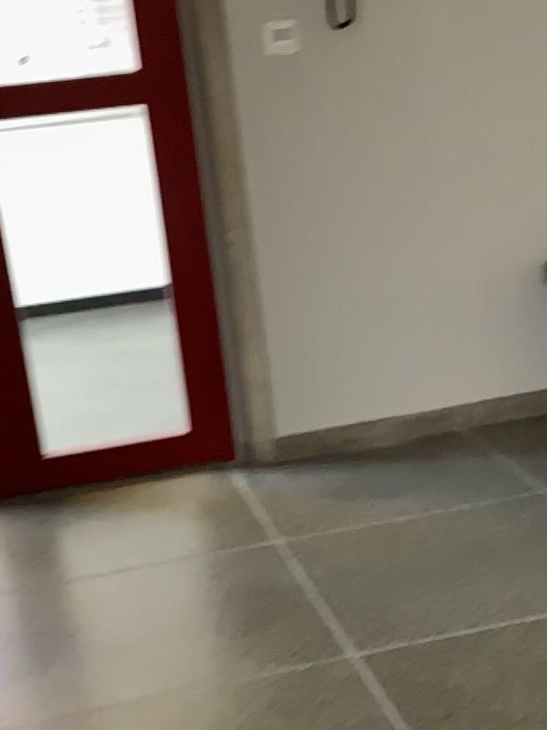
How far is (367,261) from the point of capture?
3893mm

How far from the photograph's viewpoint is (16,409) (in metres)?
3.79

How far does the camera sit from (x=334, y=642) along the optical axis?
2700 millimetres

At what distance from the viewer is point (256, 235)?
3812 millimetres

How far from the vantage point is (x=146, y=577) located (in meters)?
3.14

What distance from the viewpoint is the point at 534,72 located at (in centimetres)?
387

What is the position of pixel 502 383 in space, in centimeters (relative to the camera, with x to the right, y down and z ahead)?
(67, 5, 404)

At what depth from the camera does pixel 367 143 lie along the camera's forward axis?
3.82 meters

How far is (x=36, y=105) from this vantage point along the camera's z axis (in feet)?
12.0

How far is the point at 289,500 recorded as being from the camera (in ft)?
11.8
